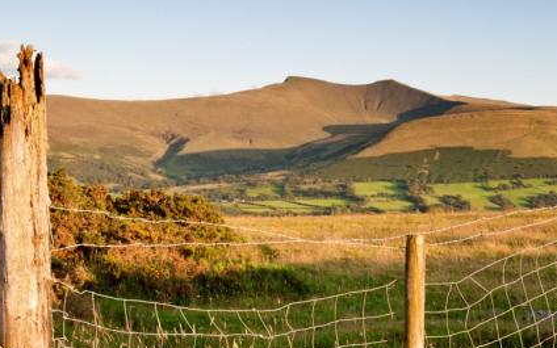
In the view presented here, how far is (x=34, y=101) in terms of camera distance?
22.4 feet

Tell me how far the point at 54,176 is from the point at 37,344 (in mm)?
12272

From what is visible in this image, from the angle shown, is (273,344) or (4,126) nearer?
(4,126)

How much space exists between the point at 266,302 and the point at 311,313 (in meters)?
2.15

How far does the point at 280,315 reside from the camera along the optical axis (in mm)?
13600

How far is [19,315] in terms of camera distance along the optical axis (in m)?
6.64

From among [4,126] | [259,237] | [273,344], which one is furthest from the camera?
[259,237]

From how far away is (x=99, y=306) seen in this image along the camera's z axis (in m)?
14.0

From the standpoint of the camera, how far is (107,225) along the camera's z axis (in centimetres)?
1736

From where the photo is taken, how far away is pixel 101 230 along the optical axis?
56.2ft

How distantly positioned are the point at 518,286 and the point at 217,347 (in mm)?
7484

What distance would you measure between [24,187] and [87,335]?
586 cm

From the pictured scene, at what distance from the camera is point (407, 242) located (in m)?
7.45

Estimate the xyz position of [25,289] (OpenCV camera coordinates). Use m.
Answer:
(-2.22, 1.02, 6.67)

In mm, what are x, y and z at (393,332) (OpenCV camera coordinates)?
(1799, 2502, 12004)

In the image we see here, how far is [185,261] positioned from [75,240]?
2337 millimetres

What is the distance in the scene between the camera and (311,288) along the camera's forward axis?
53.1ft

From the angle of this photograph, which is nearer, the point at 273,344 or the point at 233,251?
the point at 273,344

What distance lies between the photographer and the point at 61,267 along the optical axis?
15499mm

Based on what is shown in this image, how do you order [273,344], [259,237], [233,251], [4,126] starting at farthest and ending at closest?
1. [259,237]
2. [233,251]
3. [273,344]
4. [4,126]

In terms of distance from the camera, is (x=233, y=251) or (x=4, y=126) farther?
(x=233, y=251)

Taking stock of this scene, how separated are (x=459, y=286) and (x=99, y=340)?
7.47 m

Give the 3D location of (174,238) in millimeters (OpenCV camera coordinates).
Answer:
(-2456, 1525, 18010)
